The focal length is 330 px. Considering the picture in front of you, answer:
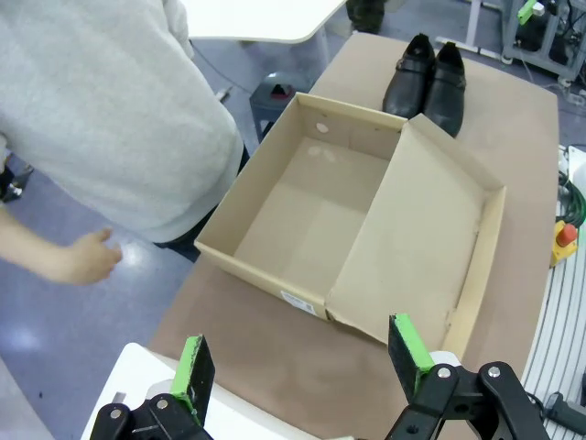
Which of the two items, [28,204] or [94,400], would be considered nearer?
[94,400]

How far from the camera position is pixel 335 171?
0.628 metres

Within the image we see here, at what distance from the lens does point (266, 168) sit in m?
0.588

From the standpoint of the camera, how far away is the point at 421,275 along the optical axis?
459mm

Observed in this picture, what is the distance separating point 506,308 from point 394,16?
2.664 metres

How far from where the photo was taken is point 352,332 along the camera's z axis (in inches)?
19.35

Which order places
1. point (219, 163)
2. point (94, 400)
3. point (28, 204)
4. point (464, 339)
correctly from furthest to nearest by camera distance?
point (28, 204)
point (94, 400)
point (219, 163)
point (464, 339)

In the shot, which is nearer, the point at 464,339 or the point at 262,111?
the point at 464,339

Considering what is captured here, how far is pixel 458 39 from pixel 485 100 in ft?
6.481

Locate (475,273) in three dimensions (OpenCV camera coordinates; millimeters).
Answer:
(293, 78, 476)

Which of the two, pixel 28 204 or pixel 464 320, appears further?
pixel 28 204

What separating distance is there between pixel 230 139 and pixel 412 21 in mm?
2406

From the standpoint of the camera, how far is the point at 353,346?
1.580 ft

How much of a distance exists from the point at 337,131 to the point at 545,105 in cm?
55.5

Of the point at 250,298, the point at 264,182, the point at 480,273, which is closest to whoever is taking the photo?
the point at 480,273

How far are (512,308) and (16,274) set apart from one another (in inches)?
115.63

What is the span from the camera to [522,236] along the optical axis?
0.503 meters

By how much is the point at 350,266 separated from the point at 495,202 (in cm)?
31.4

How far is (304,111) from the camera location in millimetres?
611

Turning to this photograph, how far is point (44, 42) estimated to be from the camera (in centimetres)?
29.8

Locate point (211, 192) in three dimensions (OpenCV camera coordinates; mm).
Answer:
(-176, -71, 694)

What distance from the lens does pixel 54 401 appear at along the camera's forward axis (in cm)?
145.1

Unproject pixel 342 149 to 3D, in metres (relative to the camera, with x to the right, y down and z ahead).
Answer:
(0.099, -0.151, 0.649)
